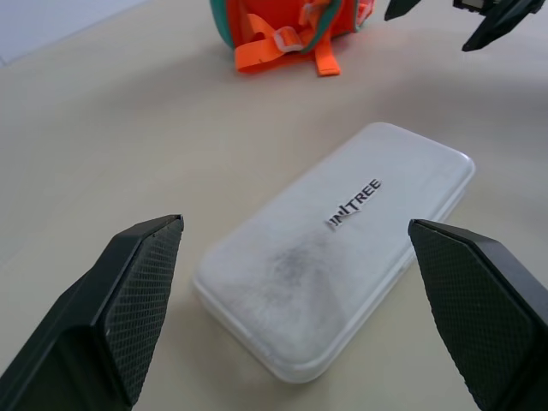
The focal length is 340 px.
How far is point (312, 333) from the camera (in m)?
0.132
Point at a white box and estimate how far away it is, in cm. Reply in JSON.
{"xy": [294, 282], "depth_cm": 14.7}
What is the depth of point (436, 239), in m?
0.089
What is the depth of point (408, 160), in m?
0.197
